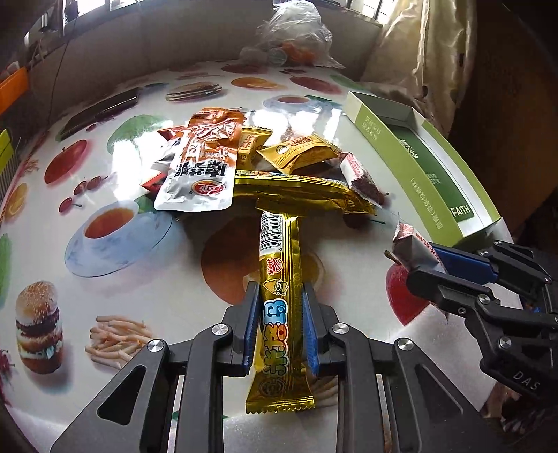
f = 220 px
The spot at (x=103, y=170) or the spot at (x=271, y=242), farther from camera?
A. the spot at (x=271, y=242)
B. the spot at (x=103, y=170)
=> B. the spot at (x=103, y=170)
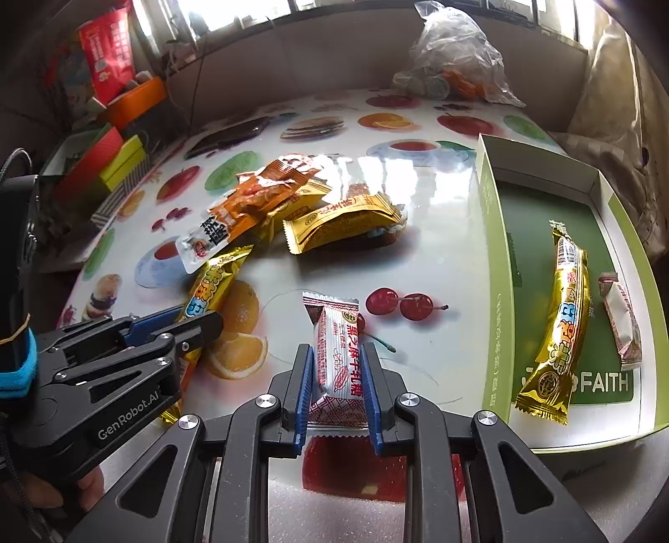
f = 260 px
The white-and-red candy packet at pixel (x=337, y=359) or the yellow packet at pixel (x=343, y=224), farther from camera?
A. the yellow packet
B. the white-and-red candy packet
=> A. the yellow packet
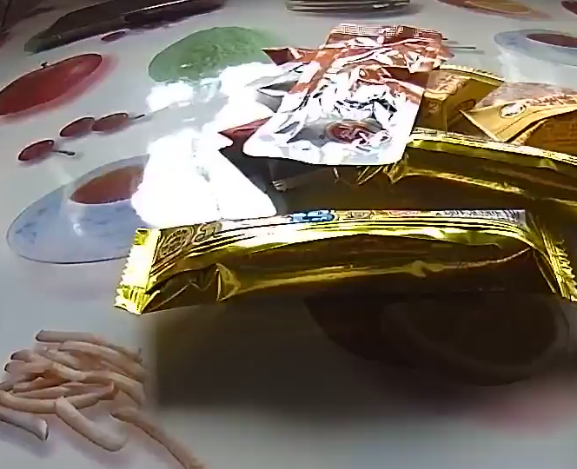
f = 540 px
The foam-edged worktop at pixel (x=366, y=459) or the snack packets at pixel (x=409, y=172), farther from camera?
A. the foam-edged worktop
B. the snack packets
=> B. the snack packets
